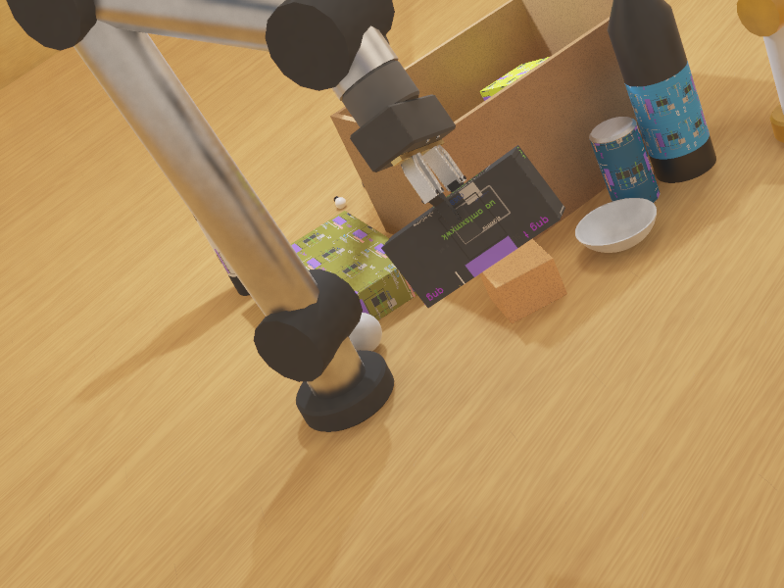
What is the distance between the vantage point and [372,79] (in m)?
1.10

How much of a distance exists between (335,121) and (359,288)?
0.975 ft

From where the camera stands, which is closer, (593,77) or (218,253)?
(593,77)

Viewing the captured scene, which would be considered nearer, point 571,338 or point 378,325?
point 571,338

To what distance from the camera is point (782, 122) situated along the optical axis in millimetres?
1478

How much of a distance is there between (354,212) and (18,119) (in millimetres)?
2207

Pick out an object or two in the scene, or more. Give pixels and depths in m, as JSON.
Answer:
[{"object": "ball", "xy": [367, 333], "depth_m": 1.461}, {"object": "box", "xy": [481, 230], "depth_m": 1.112}]

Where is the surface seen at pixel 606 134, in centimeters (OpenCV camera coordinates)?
(28.9, -21.5, 146.5)

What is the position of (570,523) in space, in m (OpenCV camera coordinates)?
(0.177, 0.227, 1.071)

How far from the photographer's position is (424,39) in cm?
256.0

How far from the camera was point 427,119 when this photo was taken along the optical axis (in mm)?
1126

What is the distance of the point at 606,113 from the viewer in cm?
157.1

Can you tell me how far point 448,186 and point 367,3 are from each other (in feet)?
0.68

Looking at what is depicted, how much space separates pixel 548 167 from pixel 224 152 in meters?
0.51

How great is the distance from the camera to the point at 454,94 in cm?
177.7

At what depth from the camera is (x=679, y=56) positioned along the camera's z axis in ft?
4.75

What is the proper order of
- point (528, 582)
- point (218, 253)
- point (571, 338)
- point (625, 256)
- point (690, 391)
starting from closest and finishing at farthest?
point (528, 582) < point (690, 391) < point (571, 338) < point (625, 256) < point (218, 253)

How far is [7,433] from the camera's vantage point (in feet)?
5.74
